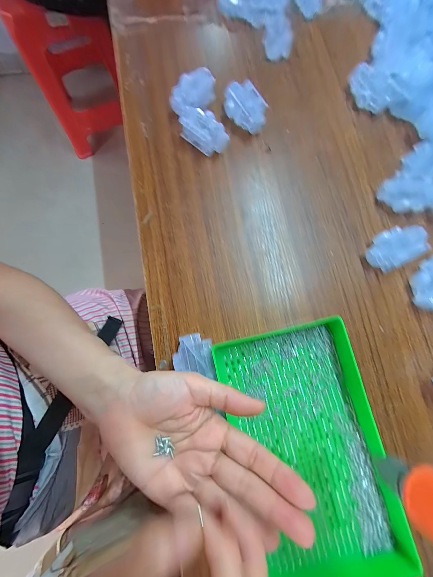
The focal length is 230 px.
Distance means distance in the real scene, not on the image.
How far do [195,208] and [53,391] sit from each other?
0.977ft

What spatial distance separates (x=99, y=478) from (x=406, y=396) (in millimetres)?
422

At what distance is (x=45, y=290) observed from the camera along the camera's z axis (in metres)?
0.253

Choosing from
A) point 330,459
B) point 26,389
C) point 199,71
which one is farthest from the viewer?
point 199,71

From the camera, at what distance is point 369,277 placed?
0.297 meters

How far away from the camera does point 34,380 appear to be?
0.282 metres

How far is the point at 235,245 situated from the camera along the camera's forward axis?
303mm

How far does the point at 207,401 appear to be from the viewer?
0.183 meters

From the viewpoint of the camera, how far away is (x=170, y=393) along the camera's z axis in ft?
0.584

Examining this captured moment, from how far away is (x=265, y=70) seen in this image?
1.154 feet

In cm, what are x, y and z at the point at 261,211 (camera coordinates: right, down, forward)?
(6.1, -10.5, 31.0)

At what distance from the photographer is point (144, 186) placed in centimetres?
31.0

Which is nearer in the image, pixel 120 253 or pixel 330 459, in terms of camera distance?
pixel 330 459

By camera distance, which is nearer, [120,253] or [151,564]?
[151,564]

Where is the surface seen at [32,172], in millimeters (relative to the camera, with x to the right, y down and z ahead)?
(-881, -556, 1089)

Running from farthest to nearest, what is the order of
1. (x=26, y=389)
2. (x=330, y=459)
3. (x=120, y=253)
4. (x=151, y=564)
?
(x=120, y=253) → (x=26, y=389) → (x=330, y=459) → (x=151, y=564)

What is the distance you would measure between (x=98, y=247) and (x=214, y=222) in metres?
0.895

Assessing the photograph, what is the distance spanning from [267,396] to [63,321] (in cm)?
23.3

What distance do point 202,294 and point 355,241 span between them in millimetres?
219

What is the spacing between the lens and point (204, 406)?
0.188 m

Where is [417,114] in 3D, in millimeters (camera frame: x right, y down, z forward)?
(285, -246, 321)

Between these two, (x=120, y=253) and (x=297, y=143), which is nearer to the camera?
(x=297, y=143)

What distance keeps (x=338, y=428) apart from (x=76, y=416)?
32.1 centimetres
